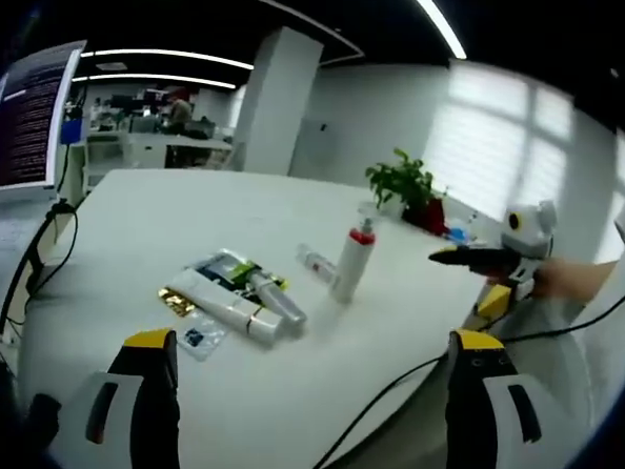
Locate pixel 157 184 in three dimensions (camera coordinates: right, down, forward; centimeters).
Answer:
(-58.7, -18.8, 68.4)

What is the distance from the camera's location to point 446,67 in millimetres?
1865

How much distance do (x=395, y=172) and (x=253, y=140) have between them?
2.263 metres

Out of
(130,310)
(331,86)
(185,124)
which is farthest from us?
(331,86)

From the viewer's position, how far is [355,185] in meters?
3.174

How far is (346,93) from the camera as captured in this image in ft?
10.170

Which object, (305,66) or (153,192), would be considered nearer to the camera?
(153,192)

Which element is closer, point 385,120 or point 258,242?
point 258,242

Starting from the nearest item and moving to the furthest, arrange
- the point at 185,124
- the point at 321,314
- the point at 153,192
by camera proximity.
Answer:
the point at 321,314 → the point at 153,192 → the point at 185,124

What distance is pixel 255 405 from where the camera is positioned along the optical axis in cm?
18.3

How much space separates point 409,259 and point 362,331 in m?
0.407

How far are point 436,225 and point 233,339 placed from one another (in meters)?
1.118

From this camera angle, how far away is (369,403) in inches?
8.33

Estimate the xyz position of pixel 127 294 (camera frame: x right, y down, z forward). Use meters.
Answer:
(-0.283, 0.093, 0.246)

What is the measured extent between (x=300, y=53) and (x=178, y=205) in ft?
9.919

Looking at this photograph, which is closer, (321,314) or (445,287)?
(321,314)

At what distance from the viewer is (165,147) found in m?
1.785

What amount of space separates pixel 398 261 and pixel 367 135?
2.796 m

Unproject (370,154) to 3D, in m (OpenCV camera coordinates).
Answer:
(0.818, -1.128, 2.926)

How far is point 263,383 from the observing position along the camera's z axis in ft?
0.701

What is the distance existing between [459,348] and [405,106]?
314.7 cm

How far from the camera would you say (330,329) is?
0.324m

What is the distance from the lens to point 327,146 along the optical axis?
11.473ft
